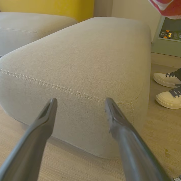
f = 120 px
Guess how far the spot at (x=1, y=68) is from the lens.
Answer: 39.6 cm, roughly.
Estimate the real-world distance between the spot at (x=21, y=108) and the spot at (x=8, y=107).
Answer: Somewhere around 8.8 cm.
So is the spot at (x=21, y=108) further from the camera than 81 cm, would you say? True or false?
Answer: false
